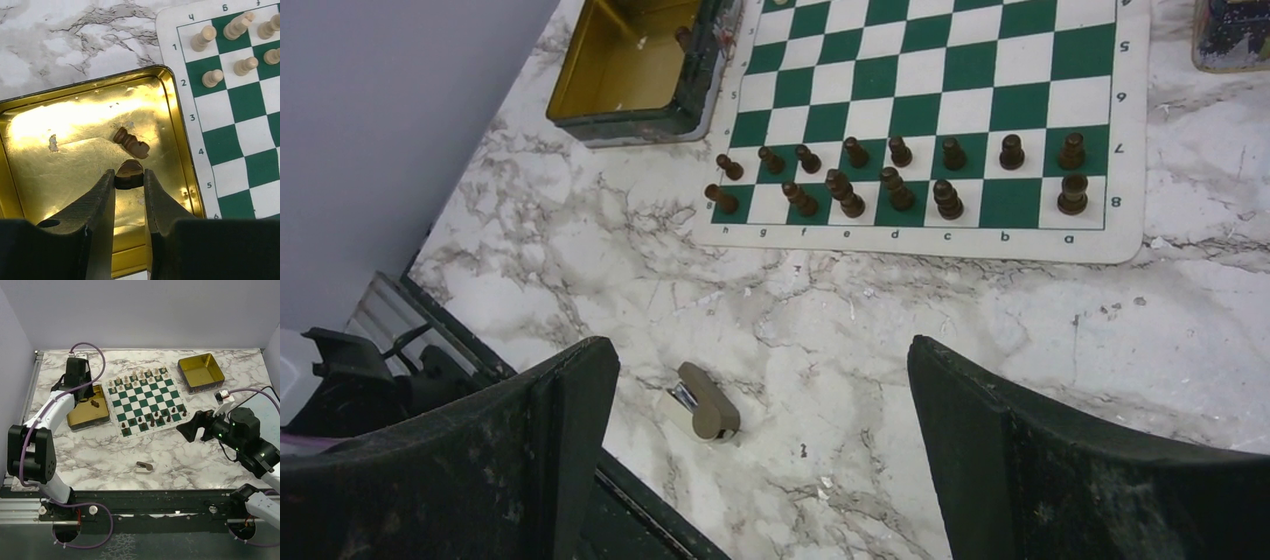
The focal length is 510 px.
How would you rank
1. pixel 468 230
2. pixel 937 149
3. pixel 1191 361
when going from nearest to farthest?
1. pixel 1191 361
2. pixel 937 149
3. pixel 468 230

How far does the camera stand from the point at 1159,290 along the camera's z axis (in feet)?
0.957

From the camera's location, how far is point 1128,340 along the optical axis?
0.955 feet

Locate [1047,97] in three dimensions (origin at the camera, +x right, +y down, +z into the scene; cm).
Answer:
(18.8, -12.9, 35.0)

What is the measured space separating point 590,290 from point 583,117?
170 millimetres

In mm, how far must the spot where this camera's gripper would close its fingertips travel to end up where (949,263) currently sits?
238

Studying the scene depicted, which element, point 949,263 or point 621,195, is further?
point 621,195

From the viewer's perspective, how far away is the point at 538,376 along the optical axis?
109 mm

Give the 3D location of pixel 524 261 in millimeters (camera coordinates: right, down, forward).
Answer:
(-278, -25, 554)

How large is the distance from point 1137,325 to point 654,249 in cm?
37.6

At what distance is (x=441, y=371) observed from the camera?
1.812 feet

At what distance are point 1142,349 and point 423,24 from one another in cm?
80.3

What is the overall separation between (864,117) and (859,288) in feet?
0.472

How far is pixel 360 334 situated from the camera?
0.657m

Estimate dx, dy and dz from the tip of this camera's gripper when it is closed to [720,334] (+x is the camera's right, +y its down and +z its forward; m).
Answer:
(-0.041, 0.023, 0.266)

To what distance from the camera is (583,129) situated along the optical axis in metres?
0.516

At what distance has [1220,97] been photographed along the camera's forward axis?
1.001 feet

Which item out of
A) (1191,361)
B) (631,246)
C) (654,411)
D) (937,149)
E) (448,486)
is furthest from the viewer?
(631,246)

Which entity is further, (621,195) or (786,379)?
(621,195)

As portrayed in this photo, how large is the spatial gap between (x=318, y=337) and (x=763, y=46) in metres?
0.464

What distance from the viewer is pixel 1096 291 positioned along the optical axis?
0.306 m

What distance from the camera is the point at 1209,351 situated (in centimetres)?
27.4

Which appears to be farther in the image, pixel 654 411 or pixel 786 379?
pixel 654 411

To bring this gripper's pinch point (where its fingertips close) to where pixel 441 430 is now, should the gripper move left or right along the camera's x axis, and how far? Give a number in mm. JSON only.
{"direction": "left", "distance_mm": 49}

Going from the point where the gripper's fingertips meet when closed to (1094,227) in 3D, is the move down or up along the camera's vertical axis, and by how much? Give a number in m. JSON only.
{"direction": "up", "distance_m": 0.054}

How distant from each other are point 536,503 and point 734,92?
44.2cm

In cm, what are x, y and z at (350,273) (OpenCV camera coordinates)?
(-55.7, -1.4, 65.3)
